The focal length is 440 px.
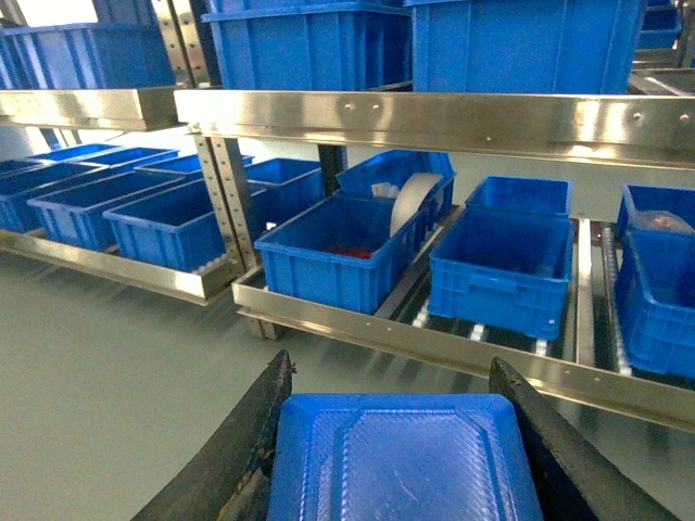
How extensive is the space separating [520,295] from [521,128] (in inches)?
17.31

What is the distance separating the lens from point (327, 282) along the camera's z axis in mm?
1147

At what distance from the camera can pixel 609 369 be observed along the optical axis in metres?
1.020

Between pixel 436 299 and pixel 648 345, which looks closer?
pixel 648 345

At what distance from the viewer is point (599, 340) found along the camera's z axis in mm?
1140

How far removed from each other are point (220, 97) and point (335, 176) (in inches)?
36.36

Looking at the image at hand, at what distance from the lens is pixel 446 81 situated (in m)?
0.736

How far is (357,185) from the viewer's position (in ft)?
5.203

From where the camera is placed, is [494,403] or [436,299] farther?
[436,299]

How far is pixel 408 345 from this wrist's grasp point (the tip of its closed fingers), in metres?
1.021

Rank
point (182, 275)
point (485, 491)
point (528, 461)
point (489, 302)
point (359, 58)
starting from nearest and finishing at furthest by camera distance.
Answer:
point (528, 461)
point (485, 491)
point (359, 58)
point (489, 302)
point (182, 275)

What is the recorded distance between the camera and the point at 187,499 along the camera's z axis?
65mm

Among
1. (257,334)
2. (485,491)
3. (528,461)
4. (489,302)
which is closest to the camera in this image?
(528,461)

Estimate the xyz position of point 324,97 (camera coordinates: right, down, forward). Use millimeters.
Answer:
(-60, -332, 836)

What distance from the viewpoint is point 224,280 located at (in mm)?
1432

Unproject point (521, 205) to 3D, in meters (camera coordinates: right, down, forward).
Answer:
(0.672, -0.258, 1.754)

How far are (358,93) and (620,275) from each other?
888mm

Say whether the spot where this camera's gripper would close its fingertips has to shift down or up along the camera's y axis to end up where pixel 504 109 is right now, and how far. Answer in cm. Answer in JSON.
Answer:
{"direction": "up", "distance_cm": 28.4}

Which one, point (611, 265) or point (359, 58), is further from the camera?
point (611, 265)

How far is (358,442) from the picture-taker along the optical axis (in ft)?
0.231

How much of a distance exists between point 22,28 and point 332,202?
960 mm

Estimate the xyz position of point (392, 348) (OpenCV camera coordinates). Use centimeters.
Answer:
(9.6, 20.6, 112.3)

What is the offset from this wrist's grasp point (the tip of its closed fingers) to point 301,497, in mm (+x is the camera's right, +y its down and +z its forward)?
(-18, 17, -26)

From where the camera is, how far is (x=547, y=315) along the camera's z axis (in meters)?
1.010

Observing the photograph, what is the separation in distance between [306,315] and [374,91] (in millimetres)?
637

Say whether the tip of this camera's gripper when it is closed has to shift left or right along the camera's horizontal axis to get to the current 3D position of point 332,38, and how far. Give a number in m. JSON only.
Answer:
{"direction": "left", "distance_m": 0.051}

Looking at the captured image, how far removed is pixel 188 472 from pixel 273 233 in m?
1.192
